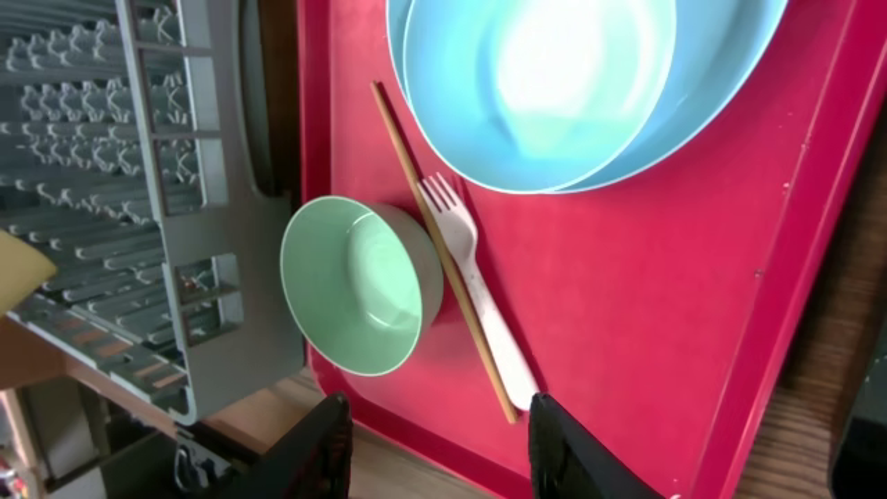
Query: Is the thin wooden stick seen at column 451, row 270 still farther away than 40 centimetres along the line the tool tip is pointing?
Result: no
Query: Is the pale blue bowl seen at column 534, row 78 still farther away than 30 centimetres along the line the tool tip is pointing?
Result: no
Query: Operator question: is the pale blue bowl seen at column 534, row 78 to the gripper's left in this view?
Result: no
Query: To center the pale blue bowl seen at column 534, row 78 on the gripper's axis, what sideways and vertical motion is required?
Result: 4.9 centimetres right / 5.5 centimetres up
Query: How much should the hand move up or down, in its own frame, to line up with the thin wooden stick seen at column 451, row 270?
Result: 6.1 centimetres down
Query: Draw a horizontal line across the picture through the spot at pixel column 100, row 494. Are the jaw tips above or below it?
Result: above
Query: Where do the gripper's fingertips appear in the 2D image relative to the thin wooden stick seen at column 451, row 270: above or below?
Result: below
